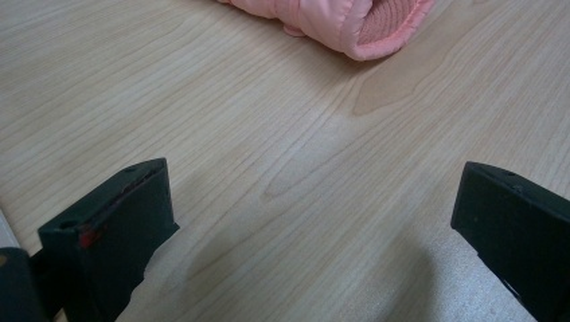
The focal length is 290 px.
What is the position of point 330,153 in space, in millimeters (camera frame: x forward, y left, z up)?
(127, -20, 3)

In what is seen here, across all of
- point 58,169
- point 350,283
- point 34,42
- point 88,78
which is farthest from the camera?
point 34,42

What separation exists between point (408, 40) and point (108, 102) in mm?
167

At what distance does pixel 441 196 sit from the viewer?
11.4cm

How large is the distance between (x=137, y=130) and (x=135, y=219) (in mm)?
81

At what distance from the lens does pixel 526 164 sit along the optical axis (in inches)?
4.73

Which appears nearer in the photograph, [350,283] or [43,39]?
[350,283]

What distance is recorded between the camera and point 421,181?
11.8 centimetres

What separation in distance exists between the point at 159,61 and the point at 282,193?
0.369 ft

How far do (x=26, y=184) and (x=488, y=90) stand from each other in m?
0.22

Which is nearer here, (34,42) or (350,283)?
(350,283)

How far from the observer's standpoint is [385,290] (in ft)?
0.32

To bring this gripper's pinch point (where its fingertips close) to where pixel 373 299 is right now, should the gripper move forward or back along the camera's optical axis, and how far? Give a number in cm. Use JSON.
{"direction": "back", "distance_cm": 1.8}

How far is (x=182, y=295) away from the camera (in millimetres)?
98

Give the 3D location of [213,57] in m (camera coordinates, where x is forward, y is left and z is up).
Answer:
(0.167, 0.041, 0.060)

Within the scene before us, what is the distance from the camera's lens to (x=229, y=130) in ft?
0.45

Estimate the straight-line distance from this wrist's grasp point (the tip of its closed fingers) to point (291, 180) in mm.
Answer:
11

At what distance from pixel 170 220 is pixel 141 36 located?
0.14 metres

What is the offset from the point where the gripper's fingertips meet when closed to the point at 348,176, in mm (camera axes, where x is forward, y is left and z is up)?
(8, -16, 0)

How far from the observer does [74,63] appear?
0.17 meters

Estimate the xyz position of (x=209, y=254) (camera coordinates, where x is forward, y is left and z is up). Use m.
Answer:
(0.105, 0.027, -0.034)

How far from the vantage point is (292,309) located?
0.309 feet

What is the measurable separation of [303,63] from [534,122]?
11.4 cm

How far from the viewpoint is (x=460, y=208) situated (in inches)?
3.35

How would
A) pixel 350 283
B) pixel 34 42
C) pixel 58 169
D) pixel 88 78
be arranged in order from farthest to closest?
pixel 34 42 > pixel 88 78 > pixel 58 169 > pixel 350 283

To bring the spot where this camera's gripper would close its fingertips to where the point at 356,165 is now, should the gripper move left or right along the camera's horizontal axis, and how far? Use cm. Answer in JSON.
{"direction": "right", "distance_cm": 2.0}
